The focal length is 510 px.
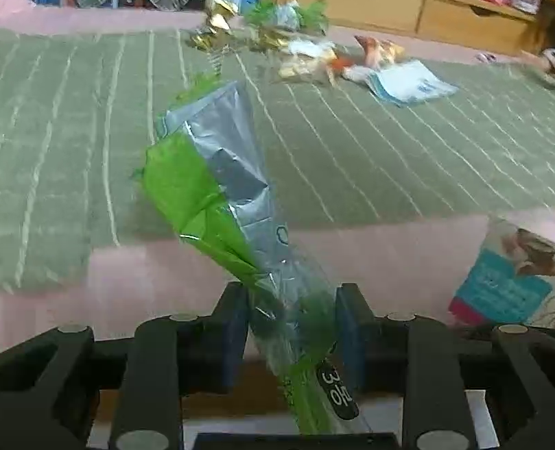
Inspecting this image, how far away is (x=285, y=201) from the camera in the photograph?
299 mm

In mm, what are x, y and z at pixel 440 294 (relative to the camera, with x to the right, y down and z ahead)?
(83, 37, 255)

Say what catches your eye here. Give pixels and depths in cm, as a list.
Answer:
- crumpled green-and-silver foil wrapper [231, 211]: 14.9 cm

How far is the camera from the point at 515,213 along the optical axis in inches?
13.17

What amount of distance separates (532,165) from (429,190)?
0.139 meters

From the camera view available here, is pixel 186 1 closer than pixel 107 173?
No

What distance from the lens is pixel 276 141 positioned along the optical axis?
358 millimetres

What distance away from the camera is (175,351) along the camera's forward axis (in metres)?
0.089

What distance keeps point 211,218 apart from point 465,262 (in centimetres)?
18.2

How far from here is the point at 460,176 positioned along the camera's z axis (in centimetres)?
36.8

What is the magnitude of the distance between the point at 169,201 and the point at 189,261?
0.322ft

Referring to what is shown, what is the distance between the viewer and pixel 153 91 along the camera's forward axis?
39.5cm

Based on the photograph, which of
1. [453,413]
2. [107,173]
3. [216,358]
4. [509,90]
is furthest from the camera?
[509,90]

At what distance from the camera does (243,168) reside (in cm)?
14.7

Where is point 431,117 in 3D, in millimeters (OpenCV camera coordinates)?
(144, -100, 462)

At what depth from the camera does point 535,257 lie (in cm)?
17.8

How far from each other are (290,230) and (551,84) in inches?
22.98

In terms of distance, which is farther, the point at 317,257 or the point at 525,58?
the point at 525,58
